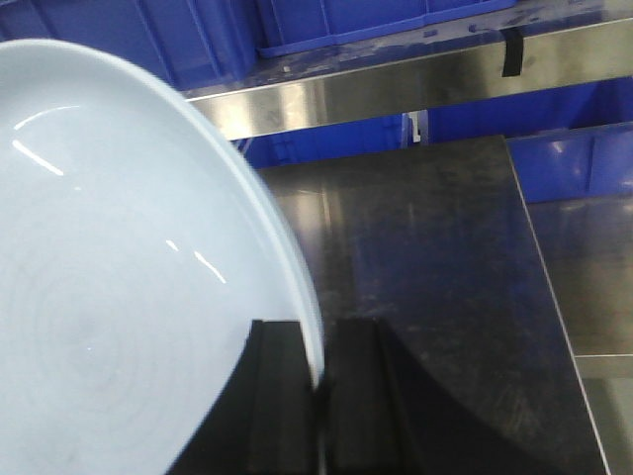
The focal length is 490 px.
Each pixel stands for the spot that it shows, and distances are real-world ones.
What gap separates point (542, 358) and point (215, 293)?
0.248 meters

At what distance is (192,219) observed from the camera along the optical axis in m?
0.151

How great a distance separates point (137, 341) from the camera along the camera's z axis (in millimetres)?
166

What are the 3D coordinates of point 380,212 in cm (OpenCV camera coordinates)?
(6.3, -0.8, 48.8)

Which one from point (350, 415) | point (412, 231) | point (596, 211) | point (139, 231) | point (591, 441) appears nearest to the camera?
point (350, 415)

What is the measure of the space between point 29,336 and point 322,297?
0.253 metres

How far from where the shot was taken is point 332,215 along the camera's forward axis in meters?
0.503

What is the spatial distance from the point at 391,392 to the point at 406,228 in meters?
0.379

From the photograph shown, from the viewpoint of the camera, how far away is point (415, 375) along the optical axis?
88 millimetres

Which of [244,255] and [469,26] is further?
[469,26]

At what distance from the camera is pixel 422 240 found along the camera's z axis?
435 mm

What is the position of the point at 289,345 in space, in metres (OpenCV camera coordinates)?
(-0.006, 0.026, 0.102)

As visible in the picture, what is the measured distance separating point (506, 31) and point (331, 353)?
0.521m

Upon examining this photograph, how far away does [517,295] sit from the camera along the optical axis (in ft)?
1.178

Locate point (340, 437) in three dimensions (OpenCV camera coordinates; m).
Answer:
(0.004, 0.035, 0.079)

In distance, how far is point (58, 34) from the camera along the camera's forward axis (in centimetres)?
63.3

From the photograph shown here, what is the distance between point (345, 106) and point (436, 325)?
0.294m

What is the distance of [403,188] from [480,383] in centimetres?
24.4

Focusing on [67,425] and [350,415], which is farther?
[67,425]

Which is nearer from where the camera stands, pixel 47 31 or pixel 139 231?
pixel 139 231

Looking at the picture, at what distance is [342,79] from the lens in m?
0.537

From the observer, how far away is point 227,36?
619 millimetres

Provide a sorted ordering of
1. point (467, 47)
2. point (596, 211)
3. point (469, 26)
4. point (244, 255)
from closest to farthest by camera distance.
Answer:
1. point (244, 255)
2. point (467, 47)
3. point (469, 26)
4. point (596, 211)
